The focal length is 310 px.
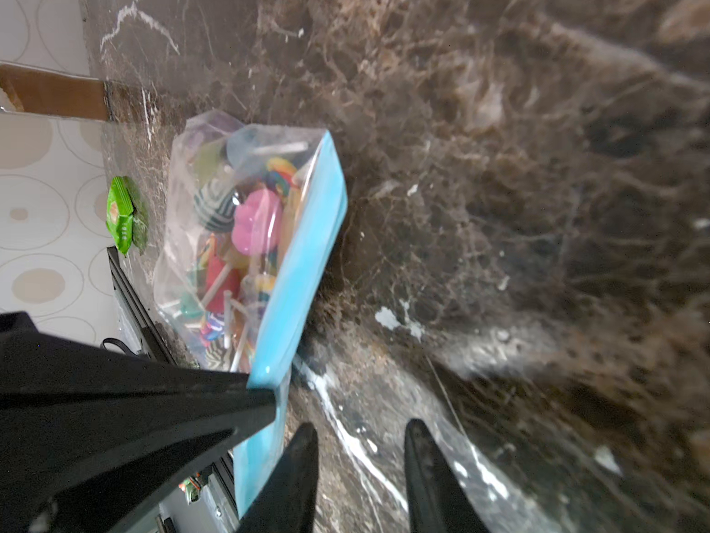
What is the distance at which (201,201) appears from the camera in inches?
5.43

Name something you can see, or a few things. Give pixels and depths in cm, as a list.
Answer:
- strip (303, 274): 9.6 cm
- green packet (125, 216): 35.0 cm

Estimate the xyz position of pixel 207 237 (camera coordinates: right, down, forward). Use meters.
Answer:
(-0.066, -0.012, 0.139)

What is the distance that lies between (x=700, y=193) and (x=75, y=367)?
6.01 inches

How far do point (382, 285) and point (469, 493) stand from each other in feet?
0.23

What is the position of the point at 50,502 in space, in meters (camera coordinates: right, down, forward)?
(-0.077, 0.056, 0.080)

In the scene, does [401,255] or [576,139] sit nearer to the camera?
[576,139]

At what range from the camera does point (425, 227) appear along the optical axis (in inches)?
3.69

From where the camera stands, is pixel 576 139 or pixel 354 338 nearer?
pixel 576 139

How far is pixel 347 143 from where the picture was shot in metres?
0.11

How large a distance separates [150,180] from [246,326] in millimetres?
231

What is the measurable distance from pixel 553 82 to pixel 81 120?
43.8 centimetres

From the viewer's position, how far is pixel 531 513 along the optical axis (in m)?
0.09

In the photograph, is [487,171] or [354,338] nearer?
[487,171]

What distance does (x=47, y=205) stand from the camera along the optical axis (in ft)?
1.51

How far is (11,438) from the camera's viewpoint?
0.07m

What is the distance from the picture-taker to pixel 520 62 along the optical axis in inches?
2.69

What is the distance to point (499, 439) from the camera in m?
0.09
